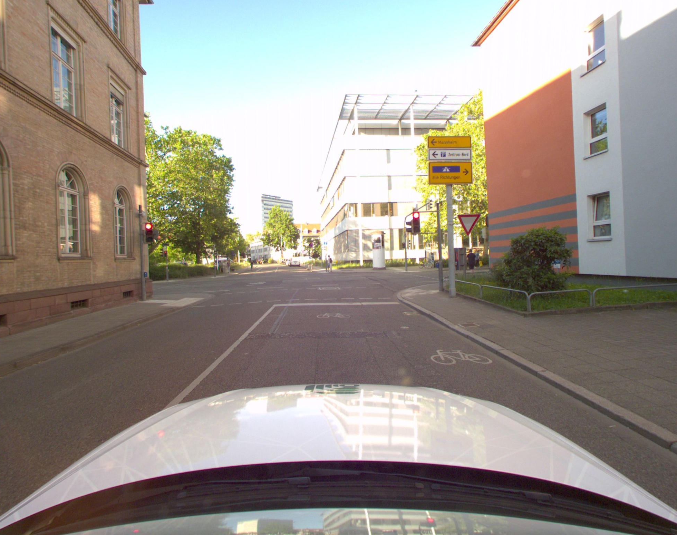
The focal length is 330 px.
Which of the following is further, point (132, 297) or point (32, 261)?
point (132, 297)

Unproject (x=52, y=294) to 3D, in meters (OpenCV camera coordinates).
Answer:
(-7.70, 0.72, 8.79)

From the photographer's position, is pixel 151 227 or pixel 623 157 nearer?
pixel 623 157

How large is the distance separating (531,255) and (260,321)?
23.7 feet

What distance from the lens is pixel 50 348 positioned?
6329 millimetres

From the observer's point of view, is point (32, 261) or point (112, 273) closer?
point (32, 261)

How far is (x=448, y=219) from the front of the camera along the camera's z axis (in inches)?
1287

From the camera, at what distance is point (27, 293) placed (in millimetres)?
7993

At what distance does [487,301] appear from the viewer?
9.46 m

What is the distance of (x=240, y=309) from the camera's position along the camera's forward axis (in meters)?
10.8

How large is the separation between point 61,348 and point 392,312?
7.57 metres

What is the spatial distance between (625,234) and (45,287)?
1660cm

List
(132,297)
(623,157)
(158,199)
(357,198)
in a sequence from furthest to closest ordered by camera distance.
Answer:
(357,198) > (158,199) > (132,297) > (623,157)

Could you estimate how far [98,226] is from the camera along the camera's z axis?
11.1 m

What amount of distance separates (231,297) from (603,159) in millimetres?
14489

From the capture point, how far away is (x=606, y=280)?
37.1 feet

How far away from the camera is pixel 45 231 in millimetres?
8644

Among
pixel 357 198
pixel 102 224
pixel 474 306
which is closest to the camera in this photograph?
pixel 474 306

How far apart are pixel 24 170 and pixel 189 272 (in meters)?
28.0

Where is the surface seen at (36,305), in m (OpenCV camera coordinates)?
(-7.62, 0.93, 8.21)

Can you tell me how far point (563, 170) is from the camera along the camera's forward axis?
41.0ft

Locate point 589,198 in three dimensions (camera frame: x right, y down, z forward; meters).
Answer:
(8.51, -2.33, 11.60)

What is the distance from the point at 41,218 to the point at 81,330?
3.26m
